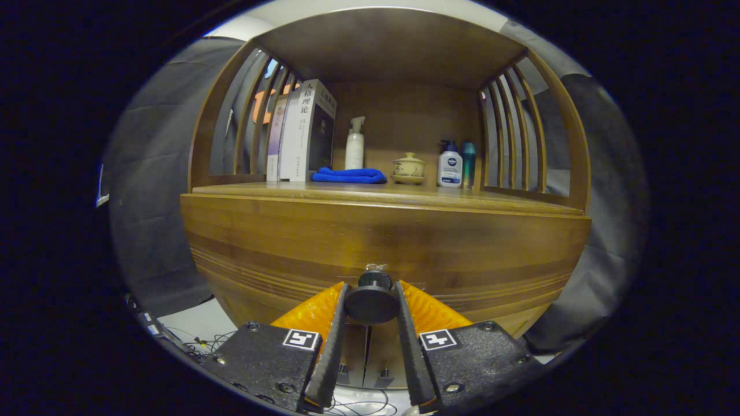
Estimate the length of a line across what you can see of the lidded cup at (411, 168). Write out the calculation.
True span ≈ 7.1 cm
Opposite edges: (394, 166), (425, 170)
Apparent span = √((425 − 394)² + (170 − 166)²) = 31 px
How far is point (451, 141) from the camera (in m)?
0.422
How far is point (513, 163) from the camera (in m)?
0.294
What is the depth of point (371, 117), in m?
0.453
